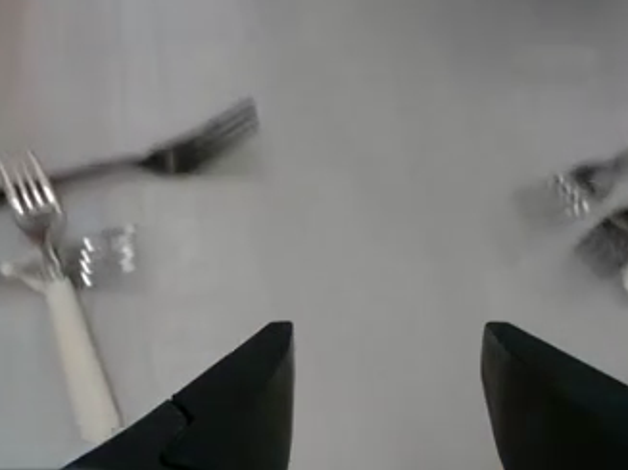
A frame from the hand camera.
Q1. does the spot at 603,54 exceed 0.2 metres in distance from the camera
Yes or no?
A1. yes

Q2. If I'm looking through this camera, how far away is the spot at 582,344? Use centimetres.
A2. 32.8 centimetres

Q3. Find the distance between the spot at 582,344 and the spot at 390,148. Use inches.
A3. 6.2 inches

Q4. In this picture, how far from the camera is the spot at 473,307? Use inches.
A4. 13.4 inches

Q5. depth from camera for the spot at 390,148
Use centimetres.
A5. 38.1 centimetres

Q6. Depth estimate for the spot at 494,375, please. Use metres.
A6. 0.099 metres

